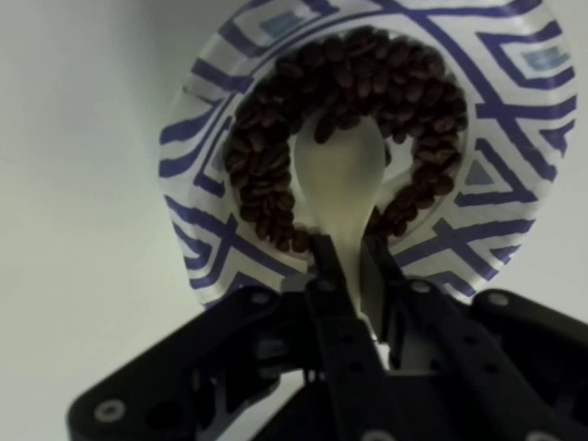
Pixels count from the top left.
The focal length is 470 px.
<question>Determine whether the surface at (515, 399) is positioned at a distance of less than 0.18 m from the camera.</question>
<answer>Yes</answer>
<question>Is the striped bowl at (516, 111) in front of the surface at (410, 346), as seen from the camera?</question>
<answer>No</answer>
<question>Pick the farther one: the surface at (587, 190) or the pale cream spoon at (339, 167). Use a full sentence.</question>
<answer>Comparing the surface at (587, 190) with the pale cream spoon at (339, 167), the object at greater depth is the surface at (587, 190).</answer>
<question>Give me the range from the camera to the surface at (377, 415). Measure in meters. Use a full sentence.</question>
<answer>The surface at (377, 415) sits 0.07 m from the camera.</answer>
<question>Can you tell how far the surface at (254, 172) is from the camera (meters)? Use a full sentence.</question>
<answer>Relative to the camera, the surface at (254, 172) sits at a depth of 0.17 m.</answer>
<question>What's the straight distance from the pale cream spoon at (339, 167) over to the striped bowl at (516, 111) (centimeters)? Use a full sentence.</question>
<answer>The vector from the pale cream spoon at (339, 167) to the striped bowl at (516, 111) has a length of 6 cm.</answer>
